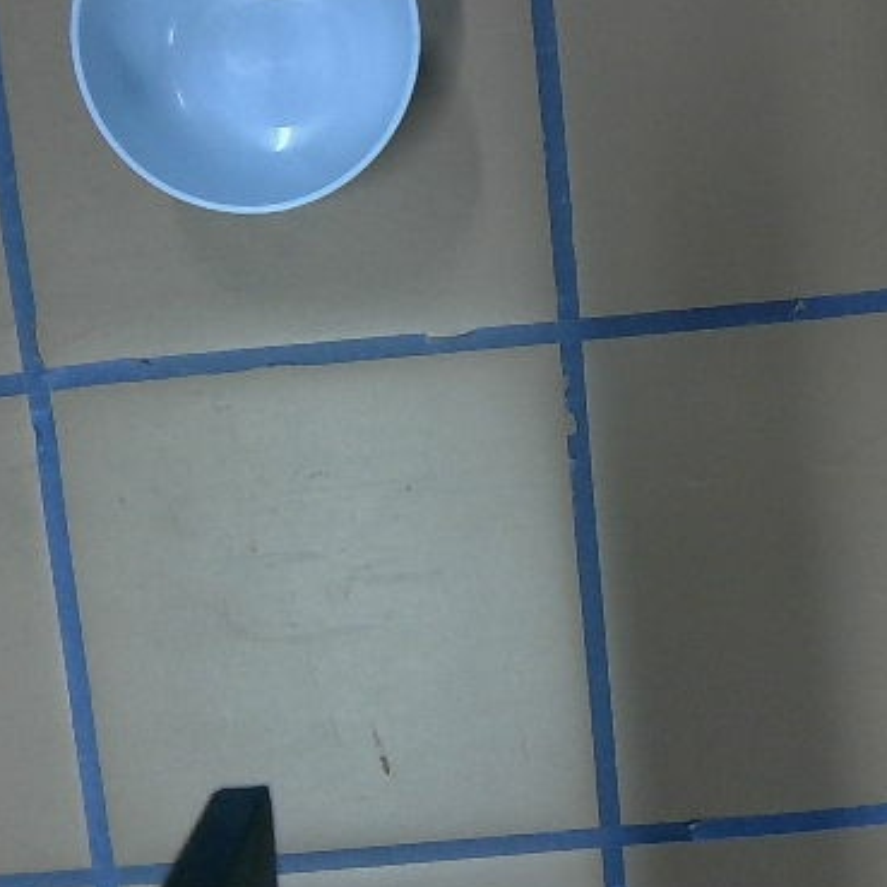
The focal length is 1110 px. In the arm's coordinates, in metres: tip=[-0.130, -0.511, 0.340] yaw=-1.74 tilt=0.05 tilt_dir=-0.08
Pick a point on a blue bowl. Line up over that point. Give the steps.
Blue bowl: pixel (246, 32)
Where the gripper would land: (557, 480)
Offset right in the picture: about -0.129 m
Offset up in the picture: about 0.196 m
Picture right, in the arm's axes = (cos(yaw), sin(yaw)) = (cos(-1.74), sin(-1.74)) = (-0.168, -0.986)
Picture up, in the arm's axes = (-sin(yaw), cos(yaw)) = (0.986, -0.168)
Move = offset right * picture right + offset up * picture up = -0.129 * (-0.168, -0.986) + 0.196 * (0.986, -0.168) = (0.215, 0.094) m
New position = tip + move = (-0.130, -0.511) + (0.215, 0.094) = (0.085, -0.417) m
Length of the move = sqrt(0.215^2 + 0.094^2) = 0.235 m
Already lined up (within 0.02 m)? 0.235 >= 0.02, so no
